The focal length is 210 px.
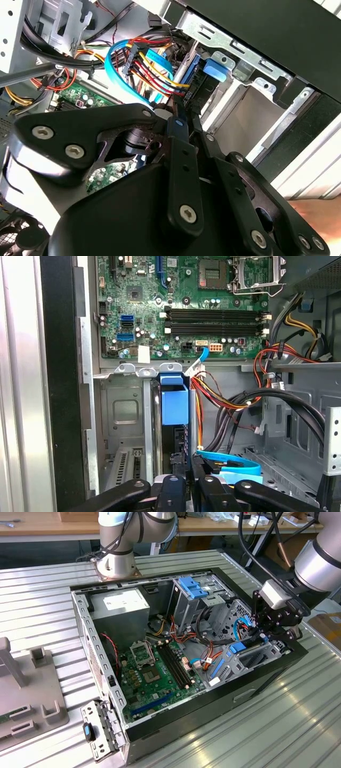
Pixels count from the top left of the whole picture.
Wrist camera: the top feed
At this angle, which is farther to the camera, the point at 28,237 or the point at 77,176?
the point at 28,237

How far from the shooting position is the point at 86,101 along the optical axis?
321 millimetres

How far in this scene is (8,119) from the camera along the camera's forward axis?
317 mm

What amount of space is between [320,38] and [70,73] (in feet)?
0.992

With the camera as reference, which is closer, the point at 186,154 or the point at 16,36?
the point at 186,154

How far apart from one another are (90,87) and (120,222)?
0.294 m

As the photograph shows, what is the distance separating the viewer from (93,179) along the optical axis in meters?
0.385

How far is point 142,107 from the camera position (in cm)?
11.7

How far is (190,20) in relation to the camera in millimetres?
130

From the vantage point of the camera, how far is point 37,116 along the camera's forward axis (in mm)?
76

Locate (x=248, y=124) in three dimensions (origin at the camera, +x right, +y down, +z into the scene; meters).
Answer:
(0.086, -0.003, 0.232)

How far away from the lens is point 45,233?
13.00 inches

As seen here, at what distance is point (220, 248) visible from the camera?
66 millimetres

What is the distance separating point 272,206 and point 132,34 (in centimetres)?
27.2

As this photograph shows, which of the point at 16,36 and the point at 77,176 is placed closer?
the point at 77,176

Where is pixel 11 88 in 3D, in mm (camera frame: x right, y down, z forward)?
(-253, -62, 335)

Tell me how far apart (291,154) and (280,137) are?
1.6cm

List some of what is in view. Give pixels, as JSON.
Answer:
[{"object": "light-blue flat data cable", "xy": [109, 65]}]
